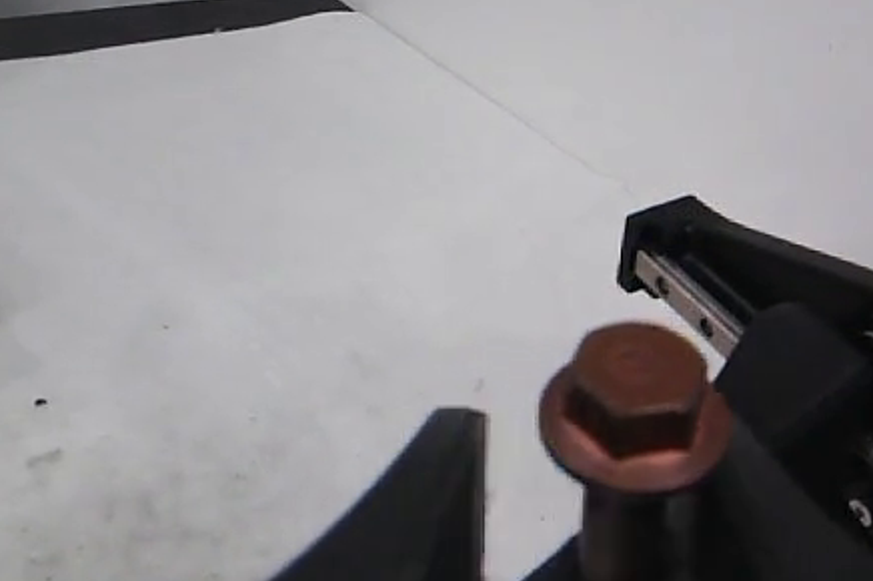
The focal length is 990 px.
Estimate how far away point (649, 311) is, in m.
0.660
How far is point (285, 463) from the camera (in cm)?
43.0
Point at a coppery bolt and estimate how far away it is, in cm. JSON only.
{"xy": [637, 379], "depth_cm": 9.1}
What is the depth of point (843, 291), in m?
0.175
